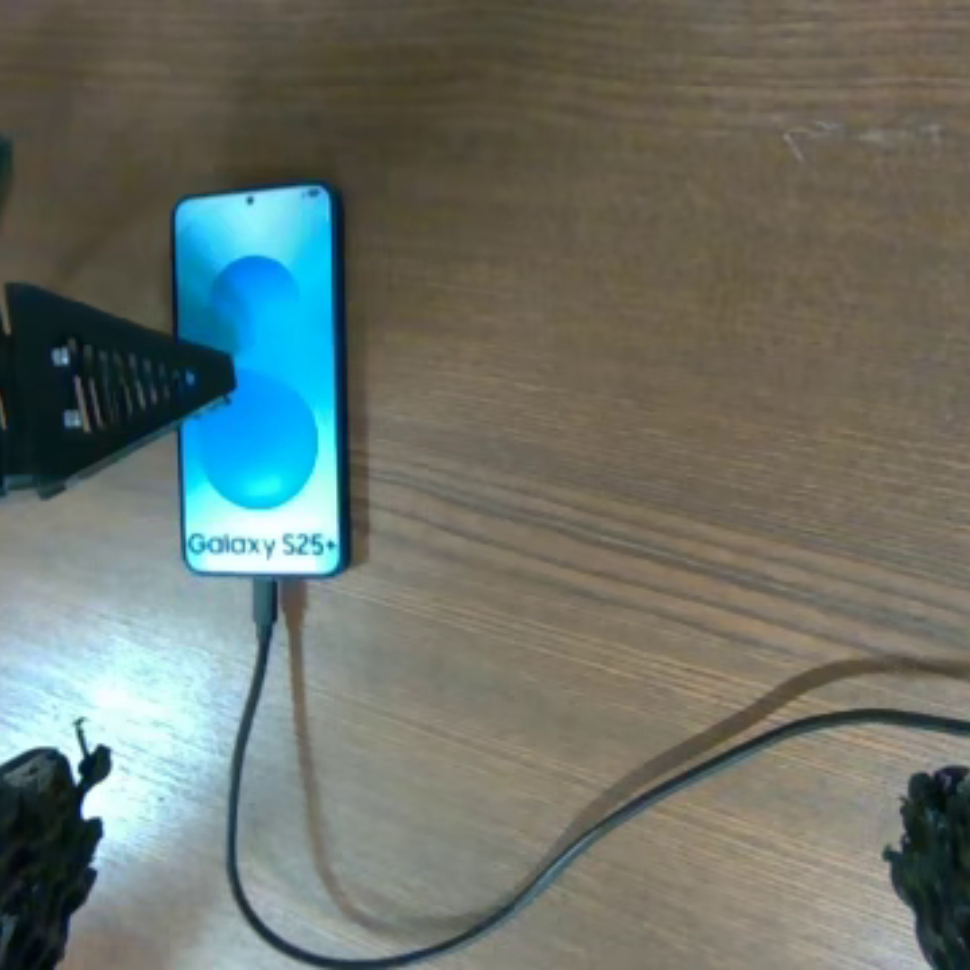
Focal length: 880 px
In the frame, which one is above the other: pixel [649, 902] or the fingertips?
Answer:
The fingertips.
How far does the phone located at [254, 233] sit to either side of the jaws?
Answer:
0.105 metres left.
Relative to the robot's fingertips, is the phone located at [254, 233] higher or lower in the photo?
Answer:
Higher.
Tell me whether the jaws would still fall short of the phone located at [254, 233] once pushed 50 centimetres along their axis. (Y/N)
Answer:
N.
